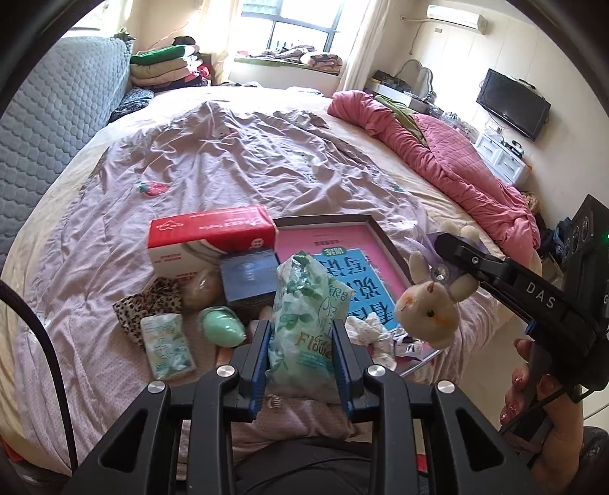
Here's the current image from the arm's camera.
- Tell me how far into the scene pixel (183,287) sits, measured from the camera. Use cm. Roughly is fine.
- About 28 centimeters.
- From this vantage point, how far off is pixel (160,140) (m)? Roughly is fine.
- Roughly 0.51 meters.
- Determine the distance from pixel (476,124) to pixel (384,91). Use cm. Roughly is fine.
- Roughly 122 centimeters.
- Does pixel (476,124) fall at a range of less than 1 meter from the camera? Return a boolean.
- false
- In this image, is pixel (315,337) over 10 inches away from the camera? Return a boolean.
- false
